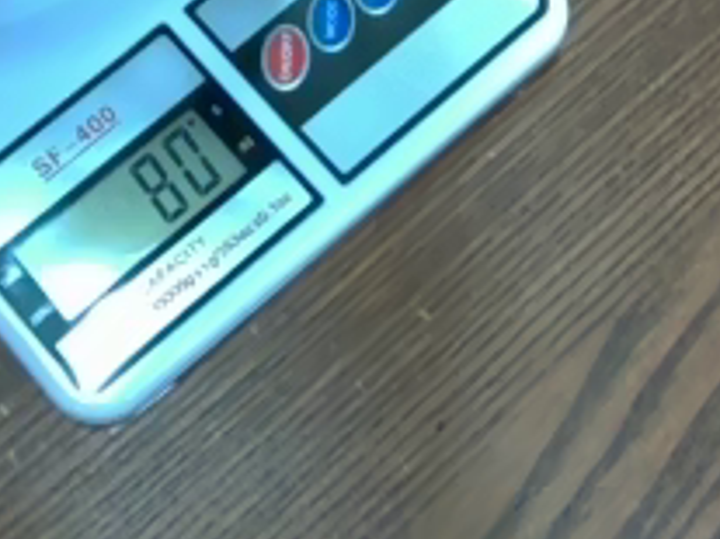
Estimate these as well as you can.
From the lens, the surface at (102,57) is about 25.2 cm away.
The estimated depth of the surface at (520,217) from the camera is 27.2 cm.
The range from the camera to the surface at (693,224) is 27.5 cm.
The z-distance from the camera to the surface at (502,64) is 26.6 cm.
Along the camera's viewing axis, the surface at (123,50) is 25.3 cm out.
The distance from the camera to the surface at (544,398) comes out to 26.2 cm.
